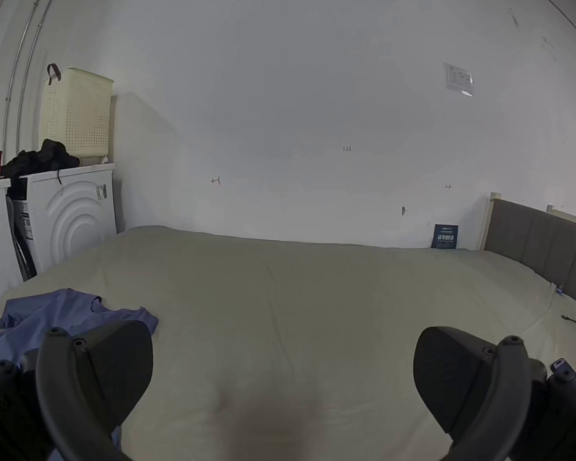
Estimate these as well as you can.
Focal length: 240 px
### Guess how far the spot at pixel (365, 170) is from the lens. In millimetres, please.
1086

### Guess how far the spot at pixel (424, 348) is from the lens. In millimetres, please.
76

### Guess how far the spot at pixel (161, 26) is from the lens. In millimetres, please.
884

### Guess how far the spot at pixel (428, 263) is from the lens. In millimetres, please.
901

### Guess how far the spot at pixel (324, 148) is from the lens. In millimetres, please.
1067

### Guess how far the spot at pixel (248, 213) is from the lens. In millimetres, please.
1171

